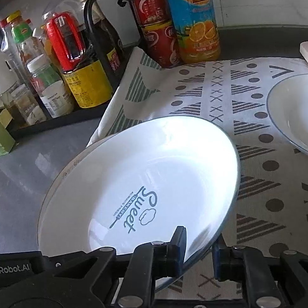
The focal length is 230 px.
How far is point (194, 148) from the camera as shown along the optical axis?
0.657 feet

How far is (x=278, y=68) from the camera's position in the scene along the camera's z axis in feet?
1.141

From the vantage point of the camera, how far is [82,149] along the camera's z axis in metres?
0.367

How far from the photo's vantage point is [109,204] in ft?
0.703

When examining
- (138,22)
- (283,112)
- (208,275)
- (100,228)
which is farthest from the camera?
(138,22)

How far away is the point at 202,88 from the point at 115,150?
7.92 inches

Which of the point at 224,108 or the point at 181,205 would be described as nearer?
the point at 181,205

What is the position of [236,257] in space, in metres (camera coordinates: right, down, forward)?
(0.033, 0.042, 0.085)

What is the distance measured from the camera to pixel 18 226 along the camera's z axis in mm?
307

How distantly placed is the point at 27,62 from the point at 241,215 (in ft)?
1.542

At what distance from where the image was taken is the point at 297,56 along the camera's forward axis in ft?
1.179

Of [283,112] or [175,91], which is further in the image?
[175,91]

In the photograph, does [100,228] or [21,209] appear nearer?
[100,228]

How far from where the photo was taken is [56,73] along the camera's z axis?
40.7 cm

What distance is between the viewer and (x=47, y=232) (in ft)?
0.623

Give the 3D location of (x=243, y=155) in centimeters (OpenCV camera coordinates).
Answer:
(10.0, 0.1, 25.0)

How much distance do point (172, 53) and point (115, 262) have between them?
0.439 m

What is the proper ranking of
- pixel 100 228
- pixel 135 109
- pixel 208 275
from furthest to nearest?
pixel 135 109
pixel 100 228
pixel 208 275

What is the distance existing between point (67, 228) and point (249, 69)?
36.8cm

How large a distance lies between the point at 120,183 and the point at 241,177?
12.4 cm

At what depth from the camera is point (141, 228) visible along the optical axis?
7.24 inches

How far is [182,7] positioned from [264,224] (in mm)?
364

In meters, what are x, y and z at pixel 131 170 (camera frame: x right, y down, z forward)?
(-0.022, 0.016, 0.228)
